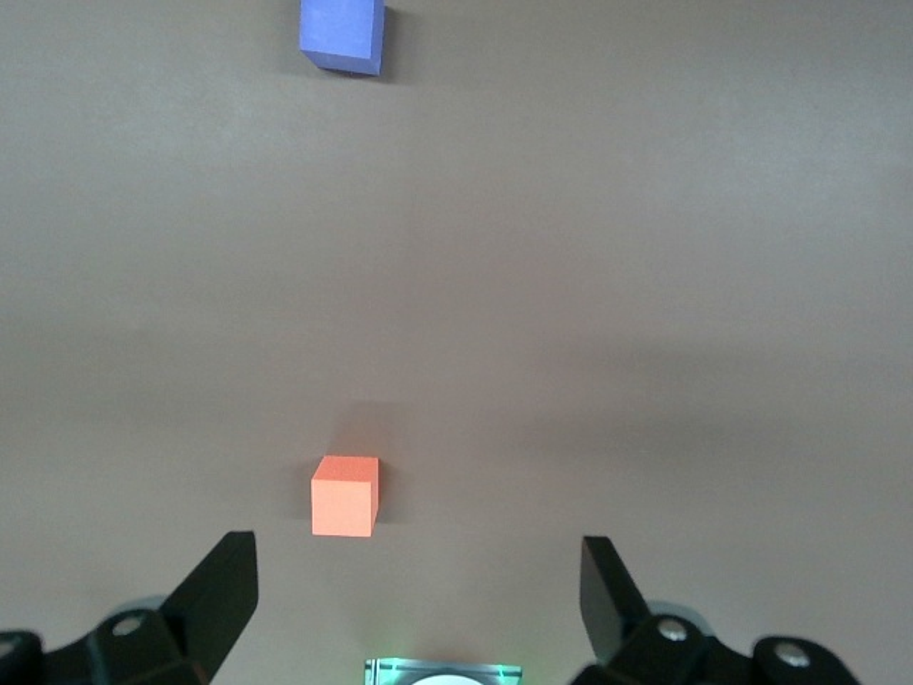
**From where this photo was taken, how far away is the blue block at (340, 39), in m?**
0.460 m

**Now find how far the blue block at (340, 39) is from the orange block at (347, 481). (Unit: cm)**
41.0 cm

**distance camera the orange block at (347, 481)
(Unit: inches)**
22.2 in

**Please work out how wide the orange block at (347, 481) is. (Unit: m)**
0.069 m

